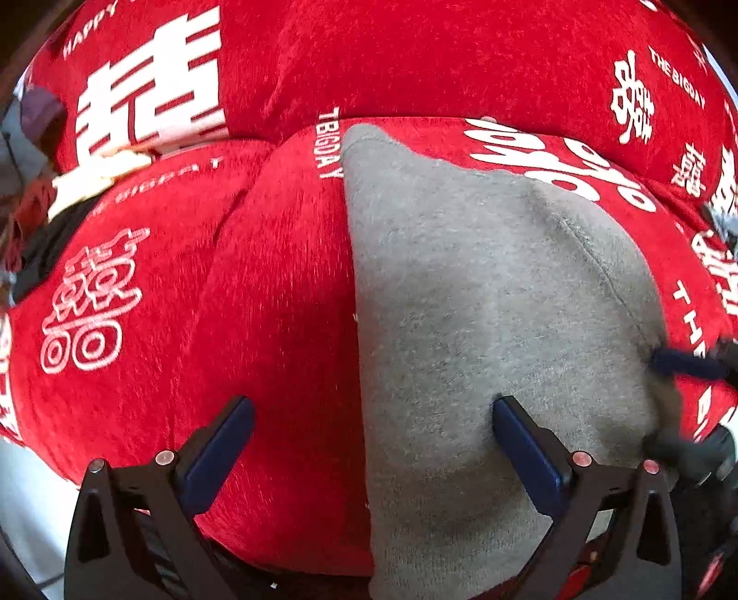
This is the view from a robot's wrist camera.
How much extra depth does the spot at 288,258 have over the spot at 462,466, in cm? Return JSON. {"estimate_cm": 10.6}
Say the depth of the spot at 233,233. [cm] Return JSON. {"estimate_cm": 24.5}
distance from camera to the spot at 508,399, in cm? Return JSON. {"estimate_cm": 10.2}
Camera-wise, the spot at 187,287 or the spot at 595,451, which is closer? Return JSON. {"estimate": "spot at 595,451"}
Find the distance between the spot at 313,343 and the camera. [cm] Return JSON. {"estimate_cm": 16.9}
